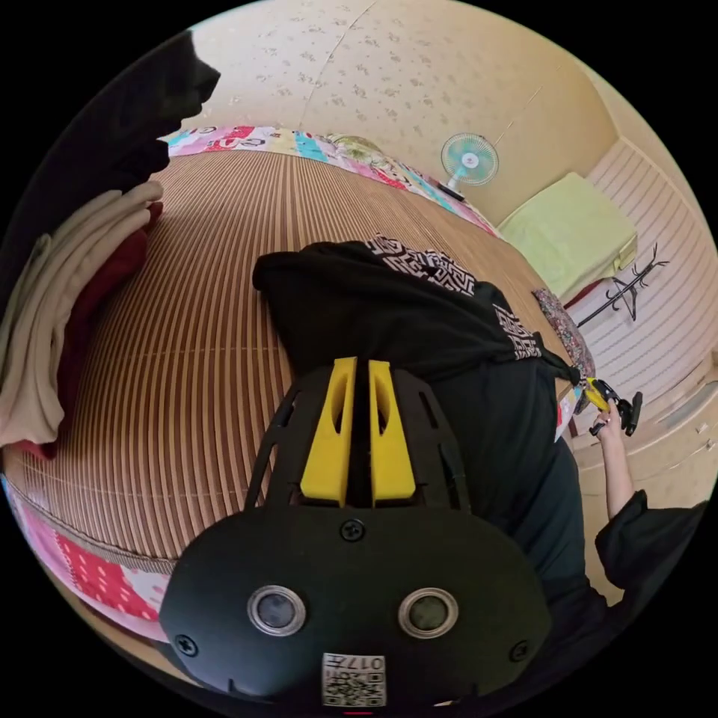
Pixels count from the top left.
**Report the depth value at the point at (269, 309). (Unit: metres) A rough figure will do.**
0.16 m

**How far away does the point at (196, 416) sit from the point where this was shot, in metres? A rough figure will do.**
0.10 m

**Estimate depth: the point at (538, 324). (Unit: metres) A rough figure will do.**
0.46 m

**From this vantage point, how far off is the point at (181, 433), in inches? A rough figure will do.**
4 in

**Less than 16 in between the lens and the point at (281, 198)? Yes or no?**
Yes

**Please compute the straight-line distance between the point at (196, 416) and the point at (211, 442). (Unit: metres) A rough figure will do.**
0.02 m

